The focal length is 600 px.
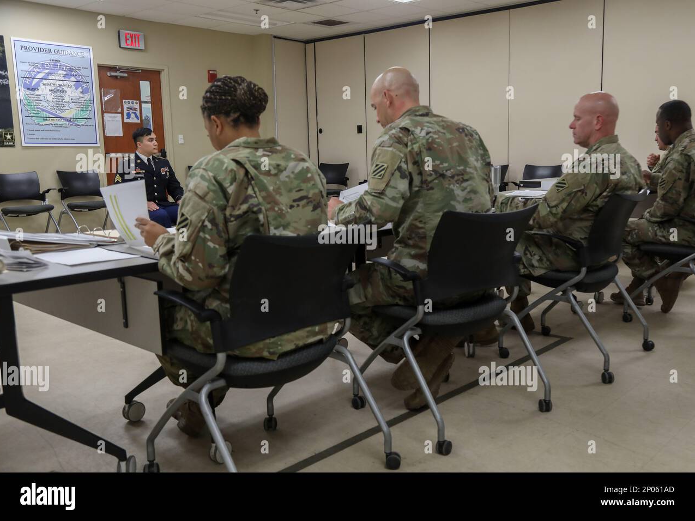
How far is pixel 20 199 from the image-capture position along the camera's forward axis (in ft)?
20.7

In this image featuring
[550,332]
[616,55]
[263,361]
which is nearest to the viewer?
[263,361]

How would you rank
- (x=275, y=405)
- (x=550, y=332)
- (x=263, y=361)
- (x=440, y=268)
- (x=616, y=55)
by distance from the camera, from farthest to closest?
1. (x=616, y=55)
2. (x=550, y=332)
3. (x=275, y=405)
4. (x=440, y=268)
5. (x=263, y=361)

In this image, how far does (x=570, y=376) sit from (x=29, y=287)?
88.3 inches

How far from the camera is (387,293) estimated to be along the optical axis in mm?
2334

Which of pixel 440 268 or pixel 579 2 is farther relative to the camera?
pixel 579 2

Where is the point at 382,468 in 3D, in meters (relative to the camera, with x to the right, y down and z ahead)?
(0.11, 0.67, 1.94)

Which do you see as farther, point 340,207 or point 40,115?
point 40,115

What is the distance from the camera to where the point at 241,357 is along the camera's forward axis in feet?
5.68

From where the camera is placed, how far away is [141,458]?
205cm

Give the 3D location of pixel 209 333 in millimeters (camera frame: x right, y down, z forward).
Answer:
(-402, 213, 1755)

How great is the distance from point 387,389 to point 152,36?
6.41 meters

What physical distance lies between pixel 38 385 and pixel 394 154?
1919 millimetres

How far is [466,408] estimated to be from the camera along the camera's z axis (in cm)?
240

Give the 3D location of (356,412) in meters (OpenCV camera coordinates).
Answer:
(0.03, 0.60, 2.40)

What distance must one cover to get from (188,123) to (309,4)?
91.0 inches

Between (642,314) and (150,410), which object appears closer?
(150,410)

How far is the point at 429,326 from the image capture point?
216 centimetres

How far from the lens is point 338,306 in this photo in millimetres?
1877

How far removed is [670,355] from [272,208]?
2325 millimetres

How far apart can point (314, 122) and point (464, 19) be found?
2736mm

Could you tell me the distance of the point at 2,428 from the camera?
2.30 meters

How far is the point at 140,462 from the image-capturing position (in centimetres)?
202
